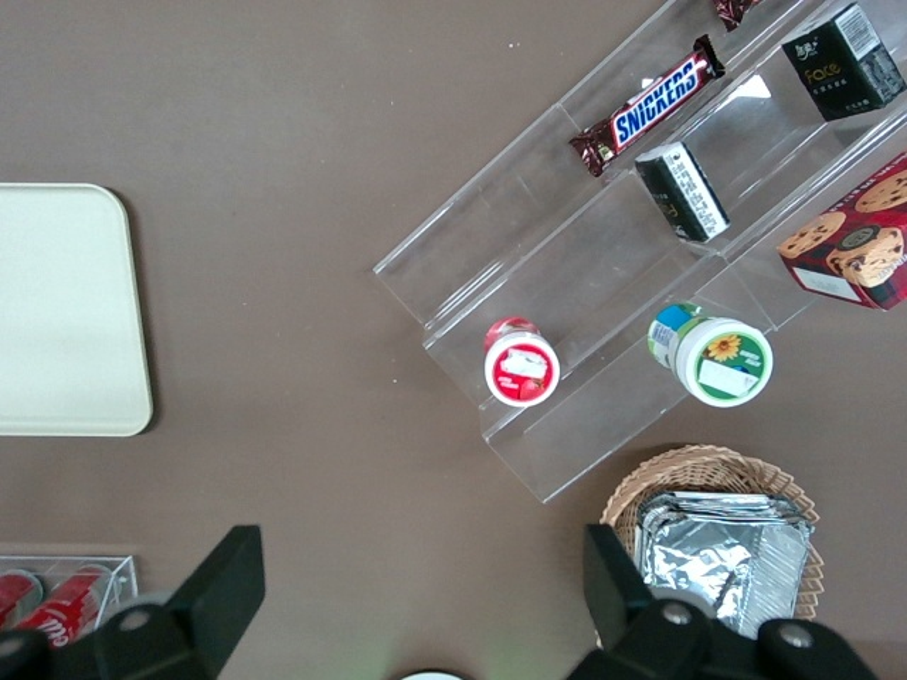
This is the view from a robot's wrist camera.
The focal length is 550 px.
- lateral correction for the green-and-white lid: Right
- tool tip to the green-and-white lid along axis: 185 millimetres
- Tool tip up/down in camera frame to the green-and-white lid: Up
